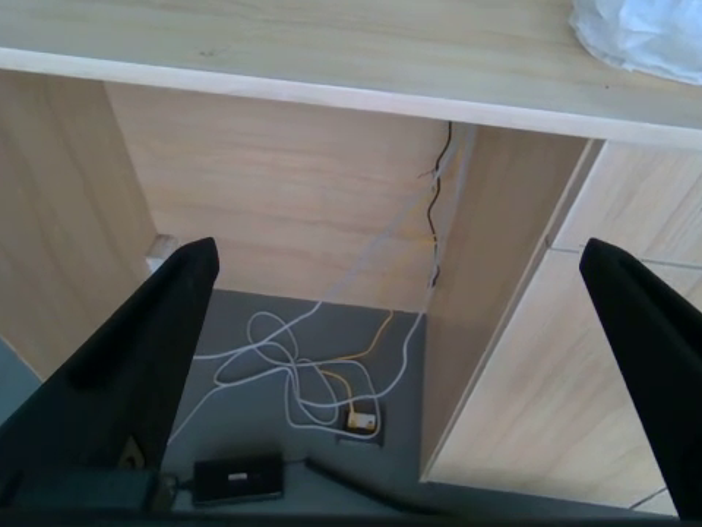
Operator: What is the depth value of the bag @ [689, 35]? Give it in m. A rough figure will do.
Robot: It's roughly 0.36 meters from the lens.
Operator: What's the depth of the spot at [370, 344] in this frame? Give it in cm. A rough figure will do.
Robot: 129 centimeters, roughly.
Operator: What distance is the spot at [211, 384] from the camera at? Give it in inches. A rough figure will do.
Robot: Approximately 48 inches.
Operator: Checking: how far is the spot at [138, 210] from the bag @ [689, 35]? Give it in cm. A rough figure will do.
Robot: Straight line: 108 centimeters.
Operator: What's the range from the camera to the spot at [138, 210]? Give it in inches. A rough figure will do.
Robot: Somewhere near 45 inches.
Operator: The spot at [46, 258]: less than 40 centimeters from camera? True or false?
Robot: false
